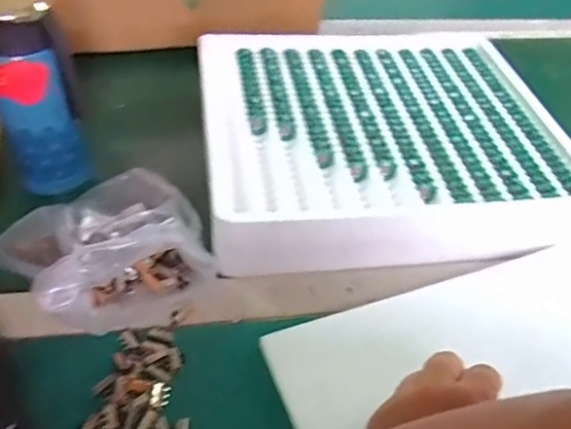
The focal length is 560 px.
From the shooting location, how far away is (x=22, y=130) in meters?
0.465

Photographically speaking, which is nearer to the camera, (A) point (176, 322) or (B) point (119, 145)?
(A) point (176, 322)

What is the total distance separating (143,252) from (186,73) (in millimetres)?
306

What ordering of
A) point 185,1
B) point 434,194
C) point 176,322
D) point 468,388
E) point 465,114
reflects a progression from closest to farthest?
point 468,388 < point 176,322 < point 434,194 < point 465,114 < point 185,1

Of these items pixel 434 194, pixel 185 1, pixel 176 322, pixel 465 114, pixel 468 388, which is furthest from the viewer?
pixel 185 1

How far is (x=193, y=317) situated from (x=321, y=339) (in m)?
0.096

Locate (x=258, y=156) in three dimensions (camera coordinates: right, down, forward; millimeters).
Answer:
(-24, -51, 492)

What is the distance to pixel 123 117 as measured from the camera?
59.9cm

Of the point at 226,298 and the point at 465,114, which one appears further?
the point at 465,114

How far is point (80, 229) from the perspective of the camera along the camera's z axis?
40.2 centimetres

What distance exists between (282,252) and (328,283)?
50mm

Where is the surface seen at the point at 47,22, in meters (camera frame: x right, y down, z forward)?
(-0.177, -0.142, 0.426)

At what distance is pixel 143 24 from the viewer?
641mm

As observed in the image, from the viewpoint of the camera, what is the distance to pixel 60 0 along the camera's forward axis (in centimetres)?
61.1

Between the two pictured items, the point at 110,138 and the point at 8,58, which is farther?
the point at 110,138

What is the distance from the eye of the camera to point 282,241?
41.1 cm

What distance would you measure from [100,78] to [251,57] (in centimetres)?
20.0

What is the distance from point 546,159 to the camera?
49.4 cm

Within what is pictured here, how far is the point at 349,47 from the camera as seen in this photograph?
0.618 m

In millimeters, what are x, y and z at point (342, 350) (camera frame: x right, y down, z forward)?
(39, 92, 375)

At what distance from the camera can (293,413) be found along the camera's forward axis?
353 mm

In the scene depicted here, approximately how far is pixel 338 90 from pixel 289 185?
0.467 feet

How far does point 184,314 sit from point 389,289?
0.159 meters
